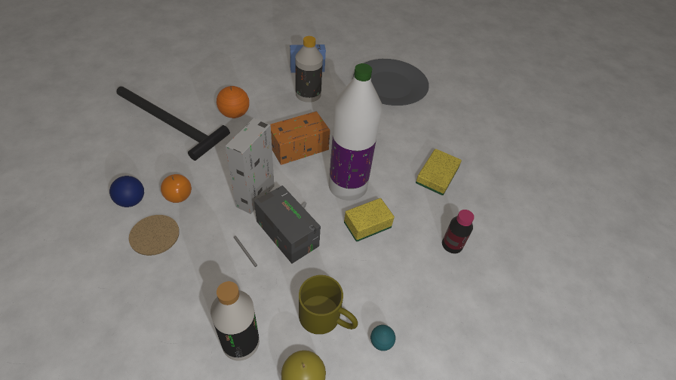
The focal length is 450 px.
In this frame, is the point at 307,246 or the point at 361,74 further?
the point at 307,246

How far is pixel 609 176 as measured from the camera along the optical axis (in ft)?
3.558

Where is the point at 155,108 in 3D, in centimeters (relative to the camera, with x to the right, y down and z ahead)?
(-44.6, -19.8, 108.9)

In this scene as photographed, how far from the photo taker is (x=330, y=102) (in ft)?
3.906

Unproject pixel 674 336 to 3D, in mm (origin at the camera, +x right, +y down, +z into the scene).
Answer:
(623, 271, 826)

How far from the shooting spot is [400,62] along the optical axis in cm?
130.4

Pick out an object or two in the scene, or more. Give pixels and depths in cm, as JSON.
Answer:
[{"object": "box", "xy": [250, 163], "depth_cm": 84.4}, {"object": "sponge", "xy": [438, 172], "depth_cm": 101.5}, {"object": "ball", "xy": [127, 191], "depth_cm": 88.4}, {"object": "bottle", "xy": [308, 72], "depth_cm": 111.1}]

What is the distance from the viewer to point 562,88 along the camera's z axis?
1303 mm

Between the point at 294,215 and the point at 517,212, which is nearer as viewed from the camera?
the point at 294,215

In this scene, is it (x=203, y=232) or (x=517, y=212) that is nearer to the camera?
(x=203, y=232)

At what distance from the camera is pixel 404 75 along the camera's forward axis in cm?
128.2

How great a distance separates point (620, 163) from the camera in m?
1.116

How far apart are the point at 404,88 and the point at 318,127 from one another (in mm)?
346

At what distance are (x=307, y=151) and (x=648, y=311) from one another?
76.3 centimetres

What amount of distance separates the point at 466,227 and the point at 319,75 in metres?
0.546

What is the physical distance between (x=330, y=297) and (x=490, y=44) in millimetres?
1035

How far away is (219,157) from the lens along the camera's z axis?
40.72 inches

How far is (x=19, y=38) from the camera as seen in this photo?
4.185 ft
